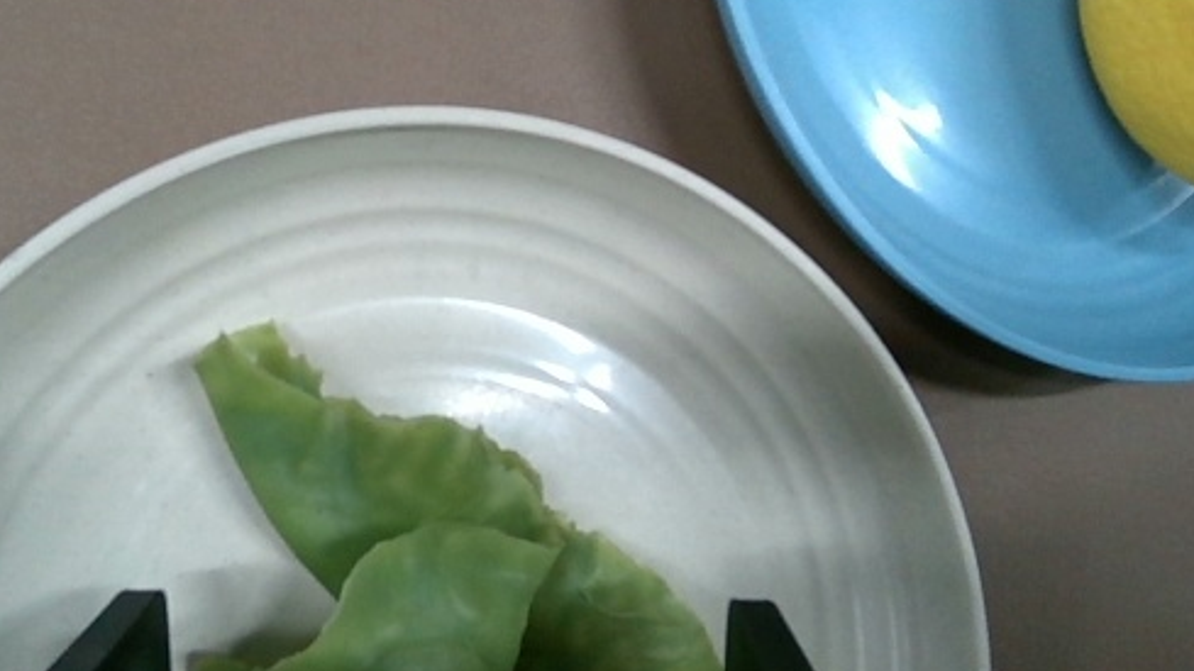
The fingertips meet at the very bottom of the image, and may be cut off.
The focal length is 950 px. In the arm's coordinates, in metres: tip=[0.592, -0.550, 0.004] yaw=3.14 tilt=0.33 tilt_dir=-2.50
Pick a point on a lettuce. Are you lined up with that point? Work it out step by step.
Lettuce: at (428, 642)
Spot straight below the gripper: (448, 643)
Offset right in the picture ≈ -0.007 m
Offset up in the picture ≈ 0.005 m
Picture right, in the arm's axes = (cos(yaw), sin(yaw)) = (cos(3.14), sin(3.14)) = (-1.000, 0.002)
Picture up, in the arm's axes = (-sin(yaw), cos(yaw)) = (-0.002, -1.000)
Move = offset right × picture right + offset up × picture up = -0.007 × (-1.000, 0.002) + 0.005 × (-0.002, -1.000) = (0.007, -0.005) m
Goal = tip + move = (0.592, -0.550) + (0.007, -0.005) = (0.599, -0.555) m
Distance to move = √(0.007² + (-0.005)²) = 0.009 m
Lined up (within 0.02 m)? 0.009 < 0.02, so yes
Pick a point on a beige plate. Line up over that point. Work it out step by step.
Beige plate: at (37, 398)
Spot straight below the gripper: (448, 643)
Offset right in the picture ≈ -0.064 m
Offset up in the picture ≈ 0.044 m
Picture right, in the arm's axes = (cos(yaw), sin(yaw)) = (cos(3.14), sin(3.14)) = (-1.000, 0.002)
Picture up, in the arm's axes = (-sin(yaw), cos(yaw)) = (-0.002, -1.000)
Move = offset right × picture right + offset up × picture up = -0.064 × (-1.000, 0.002) + 0.044 × (-0.002, -1.000) = (0.064, -0.044) m
Goal = tip + move = (0.592, -0.550) + (0.064, -0.044) = (0.656, -0.594) m
Distance to move = √(0.064² + (-0.044)²) = 0.078 m
Lined up before moving (within 0.02 m)? 0.078 ≥ 0.02, so no
